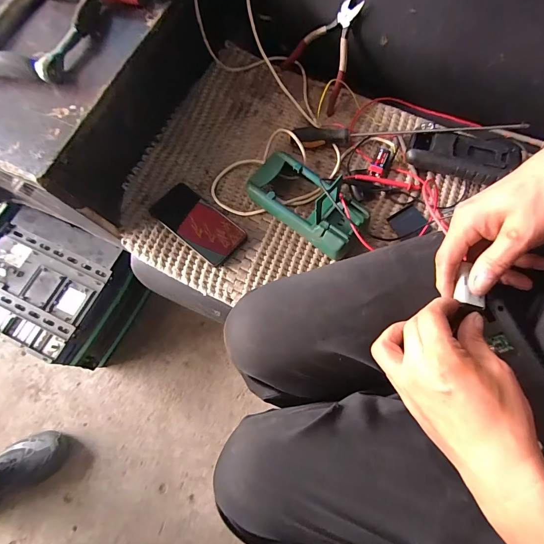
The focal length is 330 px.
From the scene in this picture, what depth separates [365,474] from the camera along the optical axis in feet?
0.94

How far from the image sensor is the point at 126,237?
0.61 metres

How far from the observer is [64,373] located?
36.53 inches

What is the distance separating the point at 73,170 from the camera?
49.2 cm

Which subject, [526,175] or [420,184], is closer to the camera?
[526,175]

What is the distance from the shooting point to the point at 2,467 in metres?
0.79

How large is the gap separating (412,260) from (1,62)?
592mm

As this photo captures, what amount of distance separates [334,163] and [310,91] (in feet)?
0.56

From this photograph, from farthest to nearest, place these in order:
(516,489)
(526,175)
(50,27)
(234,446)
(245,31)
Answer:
(245,31) > (50,27) > (234,446) > (526,175) > (516,489)

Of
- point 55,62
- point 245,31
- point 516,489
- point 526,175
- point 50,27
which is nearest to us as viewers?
point 516,489

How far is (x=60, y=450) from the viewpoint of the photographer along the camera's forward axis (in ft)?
2.79

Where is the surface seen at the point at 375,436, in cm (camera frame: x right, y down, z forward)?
(10.4, 16.3, 30.4)

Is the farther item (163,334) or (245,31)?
(163,334)

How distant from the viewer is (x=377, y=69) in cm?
59.0

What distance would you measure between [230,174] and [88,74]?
0.775ft

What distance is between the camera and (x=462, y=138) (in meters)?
0.54

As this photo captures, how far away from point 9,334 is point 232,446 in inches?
27.73

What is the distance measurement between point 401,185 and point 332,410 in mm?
408

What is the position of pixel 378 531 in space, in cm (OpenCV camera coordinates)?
(9.8, 23.5, 27.4)

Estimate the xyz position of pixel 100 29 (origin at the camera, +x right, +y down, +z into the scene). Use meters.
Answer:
(-0.246, -0.356, 0.534)

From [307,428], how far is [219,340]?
0.60 meters

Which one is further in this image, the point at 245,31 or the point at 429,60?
the point at 245,31

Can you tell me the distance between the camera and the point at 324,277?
14.25 inches
